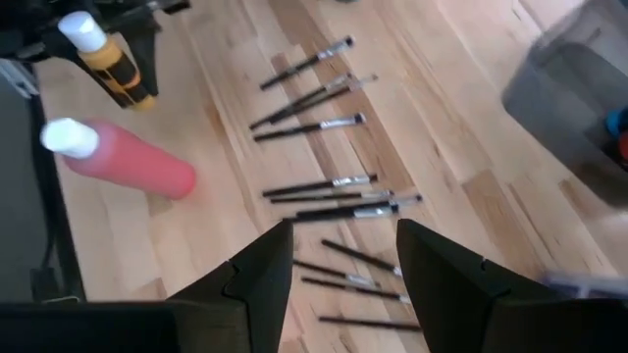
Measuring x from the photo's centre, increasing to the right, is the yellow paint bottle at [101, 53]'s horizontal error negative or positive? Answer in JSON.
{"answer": "negative"}
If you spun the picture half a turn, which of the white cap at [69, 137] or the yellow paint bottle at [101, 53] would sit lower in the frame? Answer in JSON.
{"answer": "the yellow paint bottle"}
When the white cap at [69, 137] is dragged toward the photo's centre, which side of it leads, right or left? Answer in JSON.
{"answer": "right"}
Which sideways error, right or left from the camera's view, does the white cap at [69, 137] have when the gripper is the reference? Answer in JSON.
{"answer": "left"}
